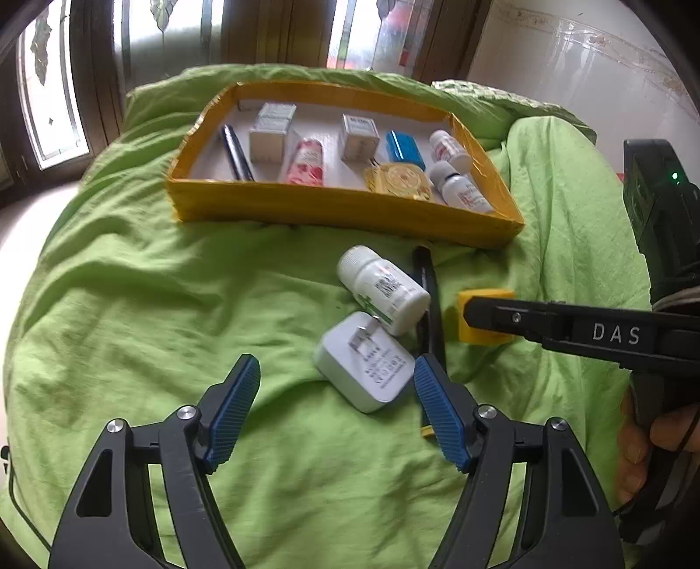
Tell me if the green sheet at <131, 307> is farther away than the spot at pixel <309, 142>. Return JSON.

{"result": false}

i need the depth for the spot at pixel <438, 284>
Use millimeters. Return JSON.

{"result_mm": 196}

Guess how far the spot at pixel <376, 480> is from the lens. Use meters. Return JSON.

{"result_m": 0.107}

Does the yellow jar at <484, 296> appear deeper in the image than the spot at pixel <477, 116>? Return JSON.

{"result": false}

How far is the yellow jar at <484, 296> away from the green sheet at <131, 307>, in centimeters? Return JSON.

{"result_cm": 21.7}

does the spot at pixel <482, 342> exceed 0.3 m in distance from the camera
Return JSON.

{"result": false}

